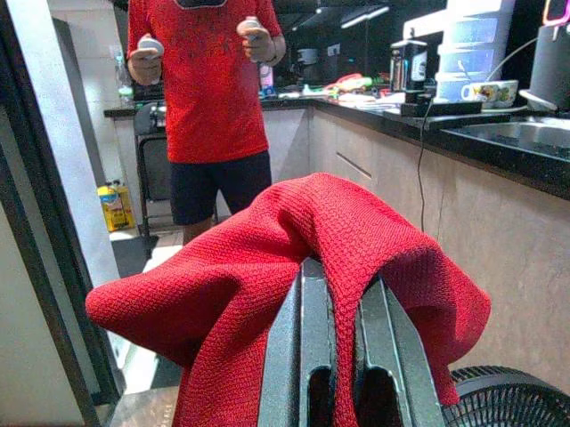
Q1. What's the depth of the red cloth @ (294, 241) in this frame?
a) 217 mm
b) 107 mm
c) 441 mm
d) 896 mm
A1. b

Q2. Tell which is farther away: the point at (197, 259) or the point at (435, 211).
a) the point at (197, 259)
b) the point at (435, 211)
A2. b

Q3. How far is the point at (160, 328) from me, looking through this camera?
a) 269 mm
b) 104 mm
c) 64 mm
d) 167 mm
A3. b

Q4. Find the depth of the point at (64, 304).
a) 673 mm
b) 949 mm
A4. b

Q5. When you look at this picture and think about how far things are from the camera, which would you say is nearer, the point at (272, 41) or the point at (121, 303)?
a) the point at (272, 41)
b) the point at (121, 303)
A5. b

Q6. dist the point at (424, 176) to the red cloth @ (294, 241)?
a) 948 mm
b) 438 mm
A6. a

